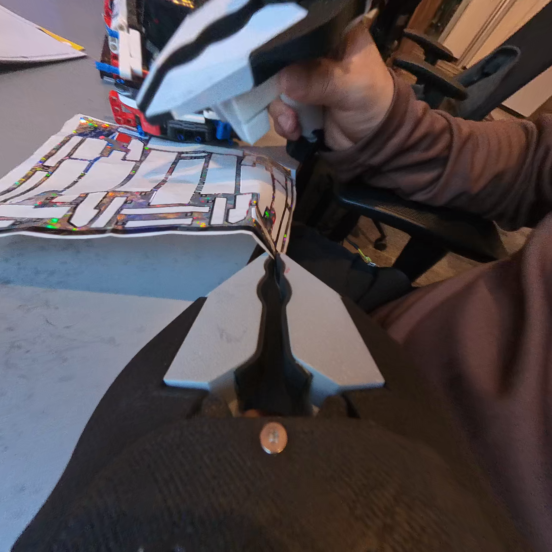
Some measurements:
Is the spot at (x=397, y=239) out past 270 cm from the camera?
Nope.
Compare the depth of the spot at (x=249, y=373) and the spot at (x=174, y=279). Which is farther?
the spot at (x=174, y=279)
How far is the spot at (x=304, y=73) from me, looking through this camera? No need to be exact.
The depth is 14 cm.
How much further from the lens than the spot at (x=289, y=546) is the spot at (x=221, y=255)? No need to be exact.
It's 13 cm farther away.
How far does the spot at (x=430, y=189) sit from the spot at (x=397, y=239)? No need to be exact.
My estimate is 126 cm.
